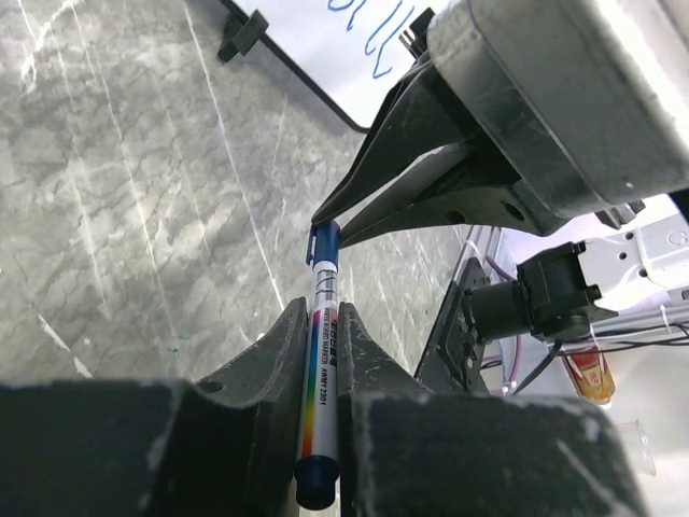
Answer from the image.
depth check: the spot at pixel (163, 127) vs the spot at pixel (629, 295), which is farther
spot at pixel (629, 295)

How much further from the lens than the spot at pixel (391, 143) is the spot at pixel (406, 251)? [cm] A rough figure will do. Number only.
29

Guess how far the spot at pixel (154, 170) is from the lens. [cm] A rough figure will do. Number only.
23

Distance of the spot at pixel (107, 39) relative to the spot at pixel (629, 295)? [cm] A rough figure will do. Number only.
44

Please estimate how far the spot at pixel (406, 251) lies from the spot at pixel (154, 170). [cm] A rough figure will do. Number only.
27

